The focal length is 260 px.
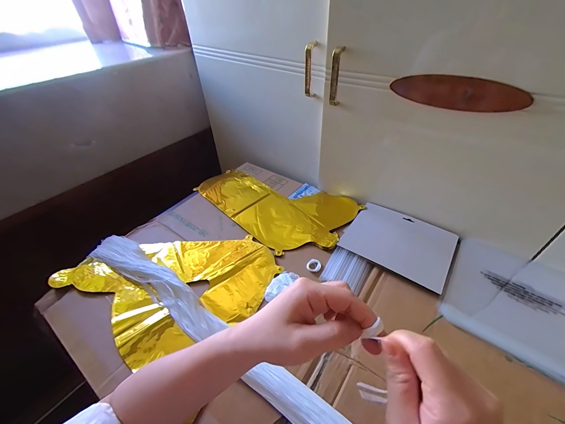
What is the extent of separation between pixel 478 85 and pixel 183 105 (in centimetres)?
103.2

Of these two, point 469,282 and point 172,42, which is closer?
point 469,282

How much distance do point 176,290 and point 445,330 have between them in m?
0.43

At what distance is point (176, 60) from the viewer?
916mm

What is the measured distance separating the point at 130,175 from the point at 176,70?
1.376ft

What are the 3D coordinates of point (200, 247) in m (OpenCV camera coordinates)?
(-0.171, 0.073, 0.537)

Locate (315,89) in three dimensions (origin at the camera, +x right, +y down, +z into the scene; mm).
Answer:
(72, -271, 569)

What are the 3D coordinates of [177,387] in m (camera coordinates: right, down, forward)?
(-0.102, 0.171, 0.251)

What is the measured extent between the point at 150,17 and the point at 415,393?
1.20 m

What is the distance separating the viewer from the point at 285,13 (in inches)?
51.91

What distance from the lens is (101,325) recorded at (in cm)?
42.6

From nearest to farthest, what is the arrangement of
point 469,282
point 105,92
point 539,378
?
point 539,378 → point 469,282 → point 105,92

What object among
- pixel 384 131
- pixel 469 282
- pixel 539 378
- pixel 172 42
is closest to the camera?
pixel 539 378

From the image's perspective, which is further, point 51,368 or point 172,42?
point 172,42

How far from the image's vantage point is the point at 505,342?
396 millimetres

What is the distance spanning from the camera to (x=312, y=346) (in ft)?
0.62

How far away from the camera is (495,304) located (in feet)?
1.43

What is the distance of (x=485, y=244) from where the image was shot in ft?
1.73

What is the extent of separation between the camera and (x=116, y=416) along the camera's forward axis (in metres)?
0.27

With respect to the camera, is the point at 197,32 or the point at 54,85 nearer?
the point at 54,85

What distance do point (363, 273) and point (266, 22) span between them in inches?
53.32

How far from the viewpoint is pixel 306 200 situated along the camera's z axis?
65.3cm

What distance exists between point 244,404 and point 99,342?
0.25 meters
